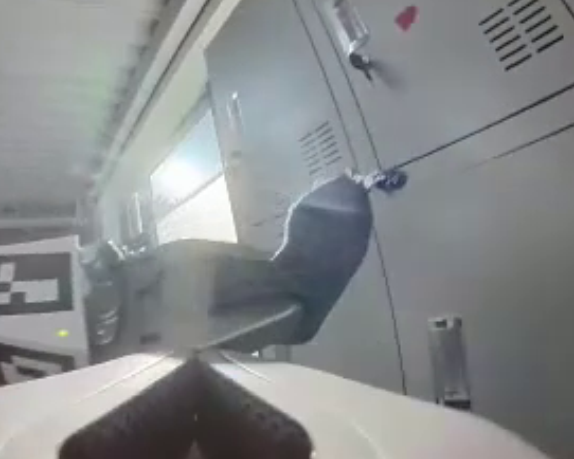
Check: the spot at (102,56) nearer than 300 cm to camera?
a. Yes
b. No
a.
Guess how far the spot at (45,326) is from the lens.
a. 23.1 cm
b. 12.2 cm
b.
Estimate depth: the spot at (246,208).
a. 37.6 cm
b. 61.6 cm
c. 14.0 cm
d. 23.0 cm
b.
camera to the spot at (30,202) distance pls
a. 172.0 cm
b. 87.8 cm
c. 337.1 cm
c.
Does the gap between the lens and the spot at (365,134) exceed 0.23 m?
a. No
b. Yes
b.
